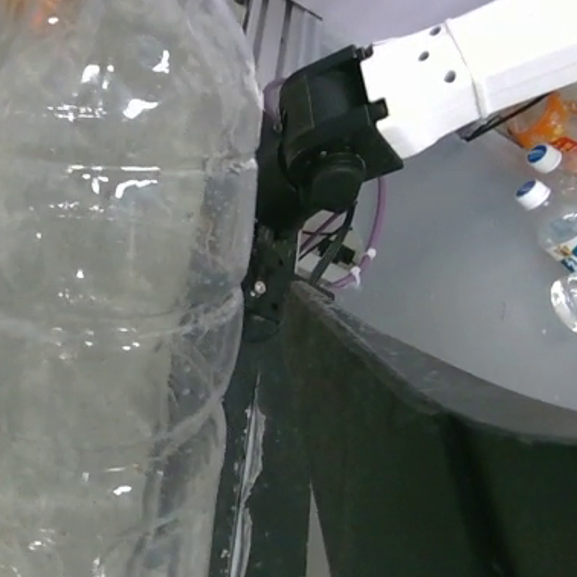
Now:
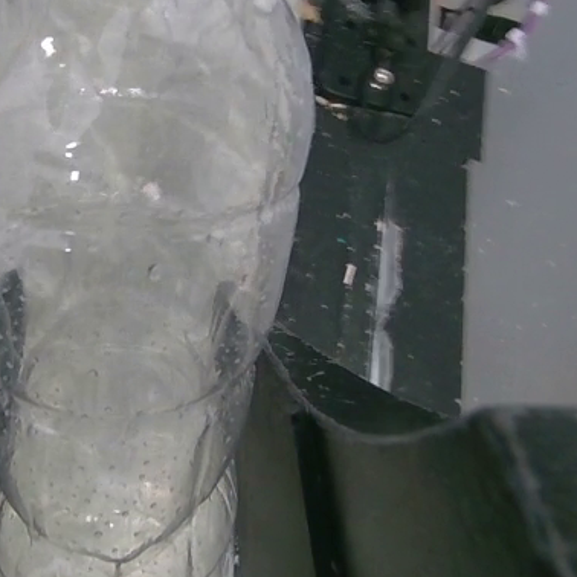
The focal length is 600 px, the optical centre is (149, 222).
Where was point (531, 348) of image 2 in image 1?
hidden
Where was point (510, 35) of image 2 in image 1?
[353, 271]
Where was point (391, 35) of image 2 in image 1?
[268, 256]
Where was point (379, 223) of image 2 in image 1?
[249, 410]
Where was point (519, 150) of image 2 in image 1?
hidden
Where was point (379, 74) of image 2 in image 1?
[257, 285]
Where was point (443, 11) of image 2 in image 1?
[305, 242]
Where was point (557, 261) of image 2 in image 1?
hidden
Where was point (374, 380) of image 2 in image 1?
[236, 555]
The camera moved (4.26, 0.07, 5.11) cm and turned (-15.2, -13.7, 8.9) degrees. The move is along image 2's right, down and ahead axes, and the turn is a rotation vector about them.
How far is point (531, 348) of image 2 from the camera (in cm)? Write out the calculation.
Same point in image 1: hidden, so can't triangulate
Depth by eye ≈ 34.3 cm
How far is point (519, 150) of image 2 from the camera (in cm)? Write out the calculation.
Same point in image 1: hidden, so can't triangulate
Depth by eye ≈ 37.6 cm
